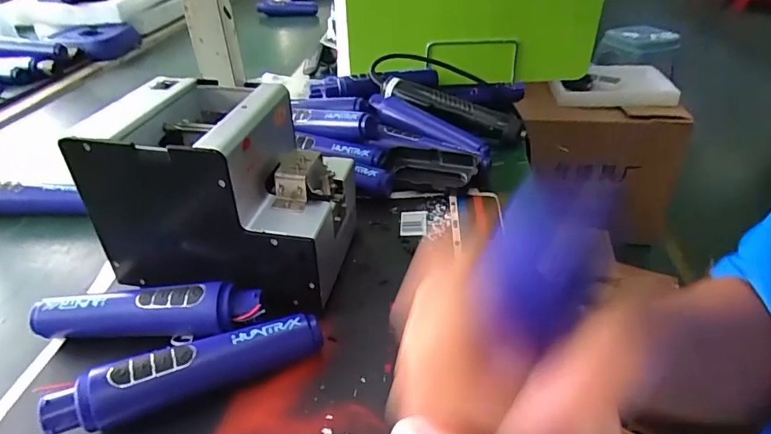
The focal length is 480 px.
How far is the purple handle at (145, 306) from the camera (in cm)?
37.1
